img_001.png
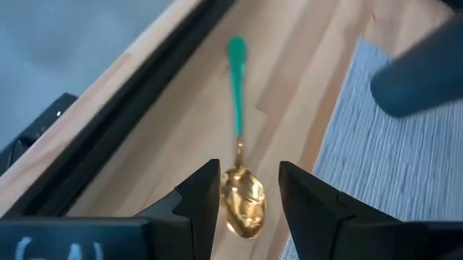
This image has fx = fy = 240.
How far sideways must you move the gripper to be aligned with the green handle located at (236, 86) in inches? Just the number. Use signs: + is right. -0.3
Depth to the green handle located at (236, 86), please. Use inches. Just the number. 7.8
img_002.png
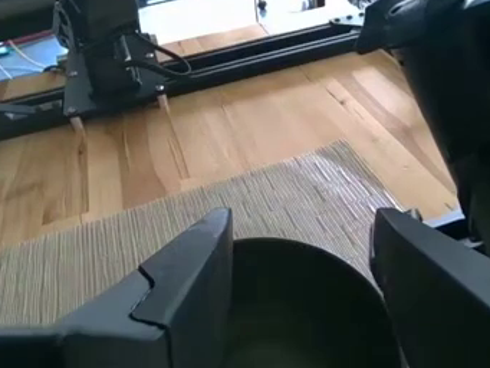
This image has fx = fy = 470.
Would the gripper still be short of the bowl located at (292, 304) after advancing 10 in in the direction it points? no
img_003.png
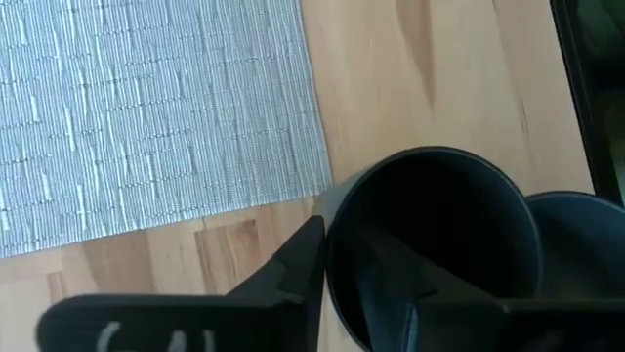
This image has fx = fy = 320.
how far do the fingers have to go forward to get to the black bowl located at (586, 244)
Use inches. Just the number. 3.5
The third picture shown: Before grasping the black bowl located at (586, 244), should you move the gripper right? yes
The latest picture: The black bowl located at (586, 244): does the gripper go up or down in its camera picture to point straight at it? down
